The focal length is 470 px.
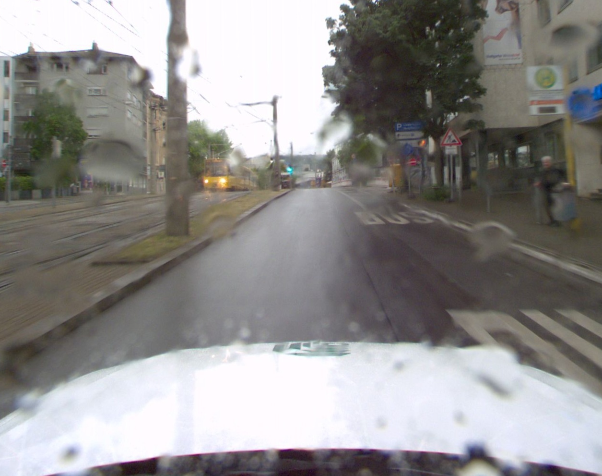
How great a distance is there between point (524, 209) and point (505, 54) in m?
11.1

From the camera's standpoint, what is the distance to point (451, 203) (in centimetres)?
1683

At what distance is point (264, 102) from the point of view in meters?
36.7

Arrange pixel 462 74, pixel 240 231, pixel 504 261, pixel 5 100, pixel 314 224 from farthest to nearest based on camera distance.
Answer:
pixel 5 100 → pixel 462 74 → pixel 314 224 → pixel 240 231 → pixel 504 261

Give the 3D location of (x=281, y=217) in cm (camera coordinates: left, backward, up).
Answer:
(59, -1437, 66)

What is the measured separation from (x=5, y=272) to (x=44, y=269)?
0.53m

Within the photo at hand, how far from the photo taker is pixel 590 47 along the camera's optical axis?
1652 centimetres

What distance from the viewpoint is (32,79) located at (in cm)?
5500

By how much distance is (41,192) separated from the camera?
4547cm

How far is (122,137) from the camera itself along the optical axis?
57.1 metres

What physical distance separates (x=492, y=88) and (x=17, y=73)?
56.3 metres

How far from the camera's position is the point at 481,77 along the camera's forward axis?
21000mm

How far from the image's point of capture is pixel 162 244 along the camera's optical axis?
851 centimetres

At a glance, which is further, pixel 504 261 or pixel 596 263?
pixel 504 261

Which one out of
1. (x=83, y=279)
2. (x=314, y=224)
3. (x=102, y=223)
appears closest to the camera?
(x=83, y=279)

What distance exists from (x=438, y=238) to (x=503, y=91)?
589 inches

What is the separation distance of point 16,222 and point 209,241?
28.9 ft

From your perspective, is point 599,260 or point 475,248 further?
point 475,248

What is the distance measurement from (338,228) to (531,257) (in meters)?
4.77

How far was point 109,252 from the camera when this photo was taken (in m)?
8.10

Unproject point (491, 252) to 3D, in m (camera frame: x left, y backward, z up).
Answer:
(-3.35, -8.28, -0.22)

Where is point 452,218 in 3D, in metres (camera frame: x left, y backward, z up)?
(-4.25, -13.09, 0.58)

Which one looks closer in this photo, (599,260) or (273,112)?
(599,260)
